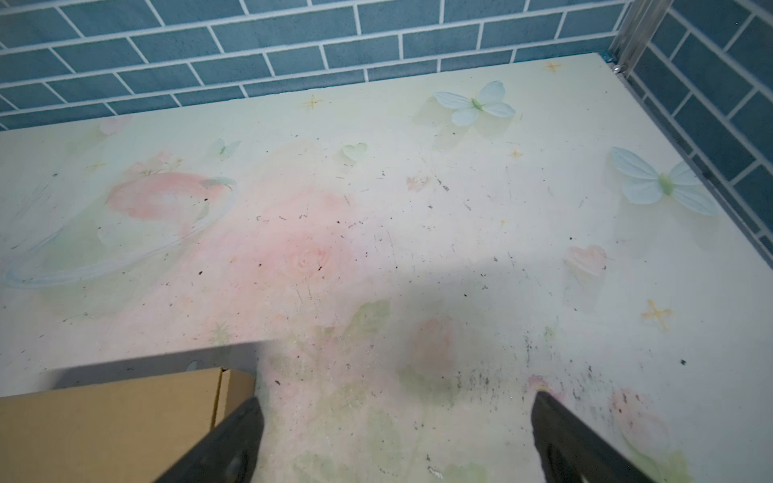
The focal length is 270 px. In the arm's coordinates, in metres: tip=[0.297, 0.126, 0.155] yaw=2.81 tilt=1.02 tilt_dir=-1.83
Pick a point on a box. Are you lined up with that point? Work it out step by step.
Box: at (105, 427)
Spot straight below the gripper: (411, 422)
Offset right in the picture ≈ -0.219 m
Offset up in the picture ≈ -0.002 m
Picture right, in the arm's axes = (cos(yaw), sin(yaw)) = (cos(2.81), sin(2.81)) = (-0.946, 0.326)
Picture up, in the arm's axes = (-sin(yaw), cos(yaw)) = (-0.326, -0.946)
Move = offset right × picture right + offset up × picture up = -0.219 × (-0.946, 0.326) + (-0.002) × (-0.326, -0.946) = (0.208, -0.070) m
New position = tip + move = (0.297, 0.126) + (0.208, -0.070) = (0.505, 0.056) m
Length of the move = √(0.208² + (-0.070)²) = 0.219 m
Lined up (within 0.02 m)? 0.219 ≥ 0.02, so no
